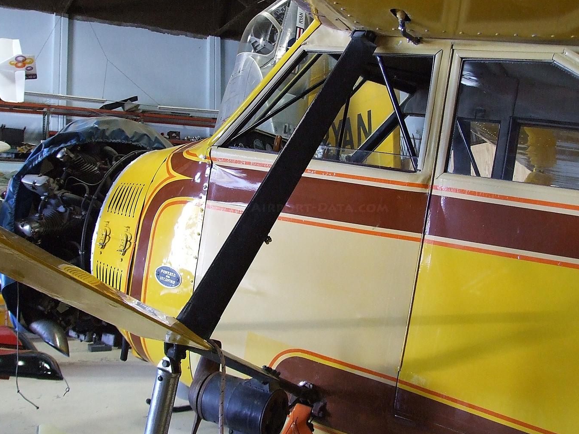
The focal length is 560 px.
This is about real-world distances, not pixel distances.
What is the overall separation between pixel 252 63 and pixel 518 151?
4.96 meters

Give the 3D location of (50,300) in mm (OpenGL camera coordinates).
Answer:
(-1696, -595, -4077)

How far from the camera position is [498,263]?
2.05 meters

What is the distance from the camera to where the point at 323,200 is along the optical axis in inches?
94.5

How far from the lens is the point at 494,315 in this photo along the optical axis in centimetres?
206

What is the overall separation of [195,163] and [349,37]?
99 centimetres

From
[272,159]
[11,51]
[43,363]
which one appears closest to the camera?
[272,159]

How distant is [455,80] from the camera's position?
222 cm

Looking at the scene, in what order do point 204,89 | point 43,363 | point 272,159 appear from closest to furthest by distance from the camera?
point 272,159
point 43,363
point 204,89

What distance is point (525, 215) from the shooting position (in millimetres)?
2026

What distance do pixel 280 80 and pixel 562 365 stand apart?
5.77 ft

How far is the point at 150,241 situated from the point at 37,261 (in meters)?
1.49

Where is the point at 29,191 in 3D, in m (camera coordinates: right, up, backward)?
(-1.74, 0.17, -3.85)

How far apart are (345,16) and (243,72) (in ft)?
15.1

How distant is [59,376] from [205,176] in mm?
1935

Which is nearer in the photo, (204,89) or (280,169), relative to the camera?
(280,169)

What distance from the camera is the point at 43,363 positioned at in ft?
12.2

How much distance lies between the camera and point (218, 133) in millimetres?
2839

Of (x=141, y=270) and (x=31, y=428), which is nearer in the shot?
(x=141, y=270)

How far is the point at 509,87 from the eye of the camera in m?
2.17

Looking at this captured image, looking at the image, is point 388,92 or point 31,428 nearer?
point 388,92

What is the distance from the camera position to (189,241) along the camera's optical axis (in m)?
2.74

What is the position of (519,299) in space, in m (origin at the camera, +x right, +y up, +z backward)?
(0.85, -0.31, -2.02)
